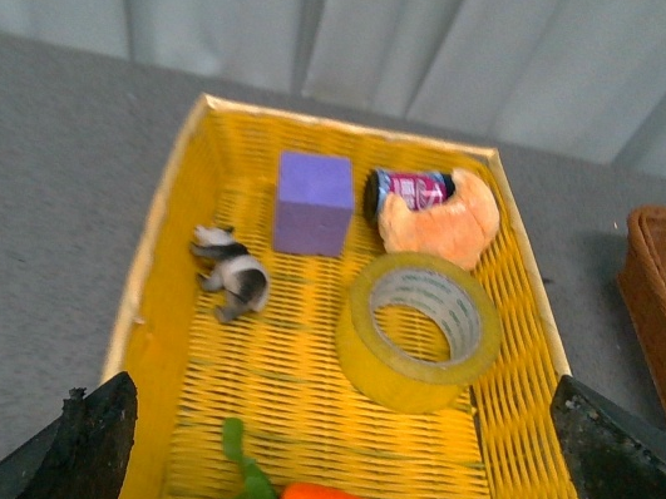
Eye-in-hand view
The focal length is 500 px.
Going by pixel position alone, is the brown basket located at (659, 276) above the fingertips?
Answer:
Yes.
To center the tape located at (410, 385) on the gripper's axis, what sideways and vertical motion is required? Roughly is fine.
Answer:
The alignment correction needed for the tape located at (410, 385) in gripper coordinates is 3 inches to the right and 6 inches down.
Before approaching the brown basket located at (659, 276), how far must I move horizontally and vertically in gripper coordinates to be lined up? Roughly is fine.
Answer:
The gripper should go 11 inches to the right and 5 inches down.
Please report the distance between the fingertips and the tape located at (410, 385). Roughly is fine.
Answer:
About 9 inches from the tape located at (410, 385).
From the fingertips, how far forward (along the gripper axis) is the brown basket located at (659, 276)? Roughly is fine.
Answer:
The brown basket located at (659, 276): 11 inches.
